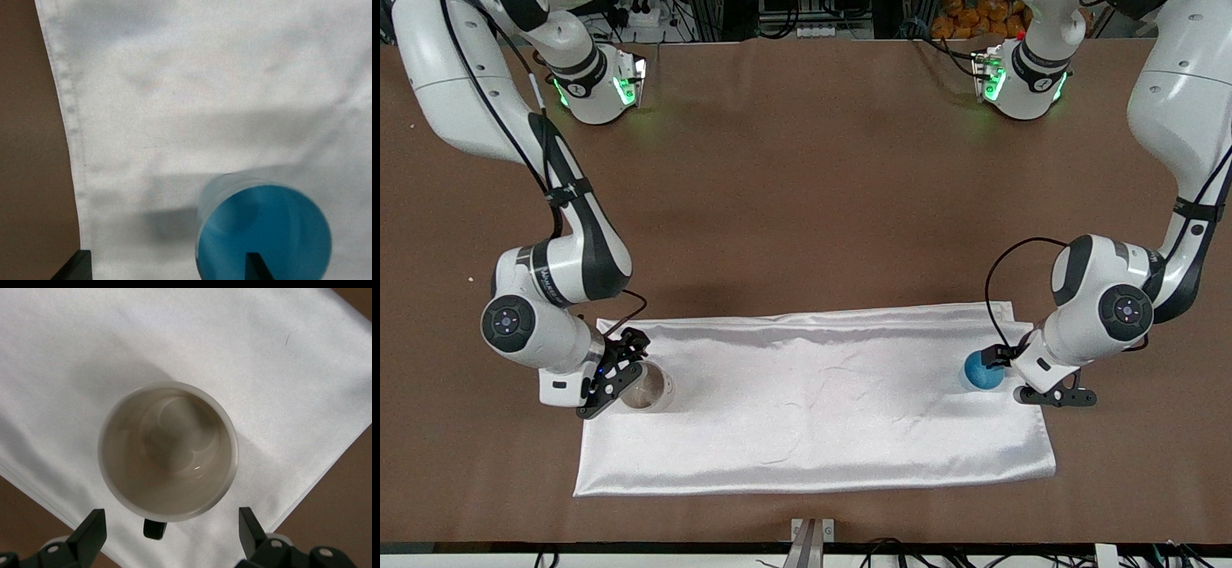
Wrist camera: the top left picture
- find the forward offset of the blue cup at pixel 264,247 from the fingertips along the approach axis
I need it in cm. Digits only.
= 3.8
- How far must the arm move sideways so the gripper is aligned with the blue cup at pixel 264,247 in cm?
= right 7.1
